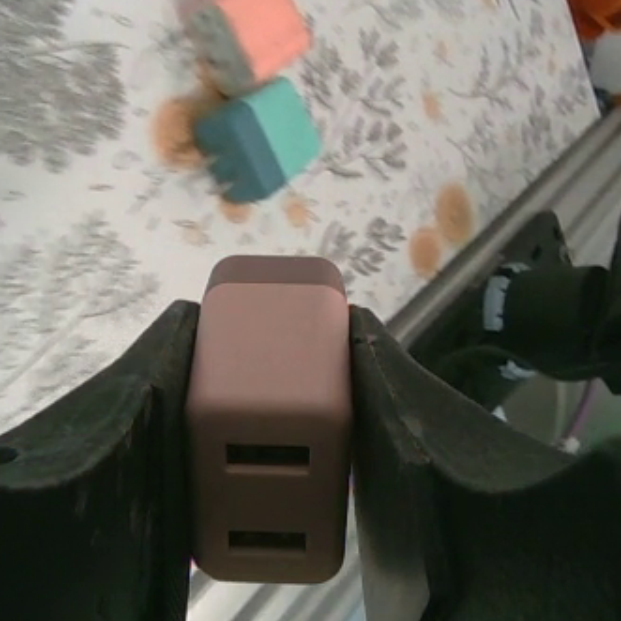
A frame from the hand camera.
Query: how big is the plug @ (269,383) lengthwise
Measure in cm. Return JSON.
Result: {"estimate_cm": 5.5}
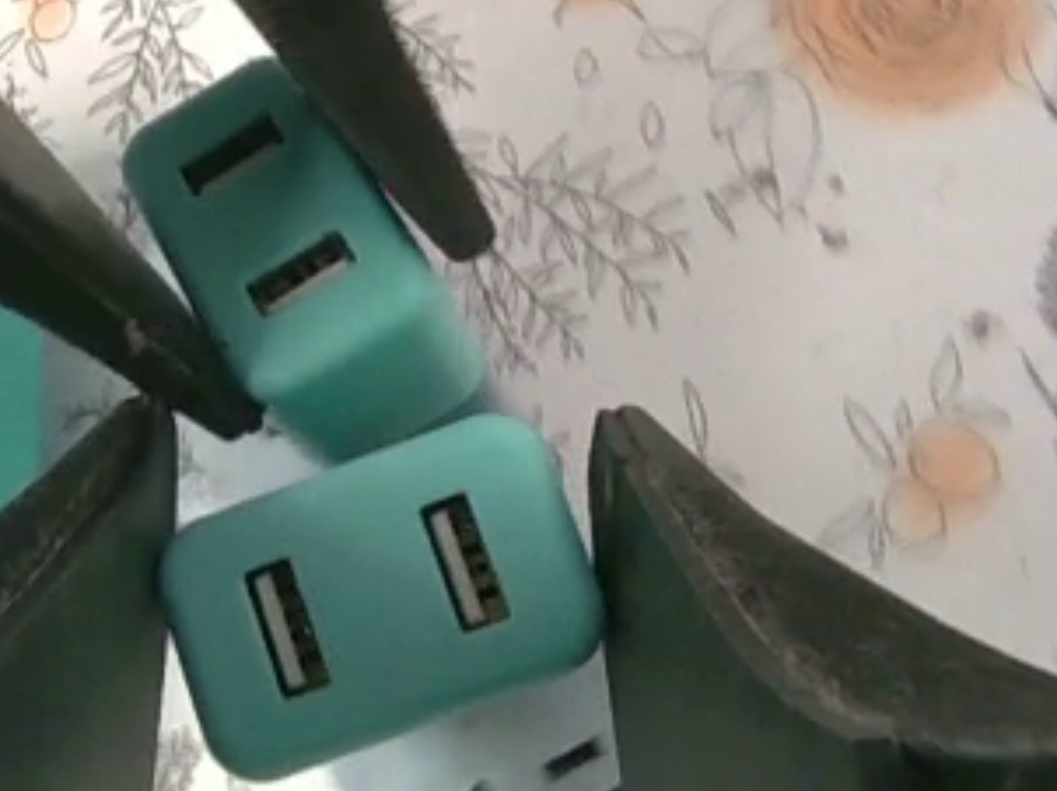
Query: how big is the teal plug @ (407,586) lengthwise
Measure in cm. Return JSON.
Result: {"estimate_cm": 3.8}
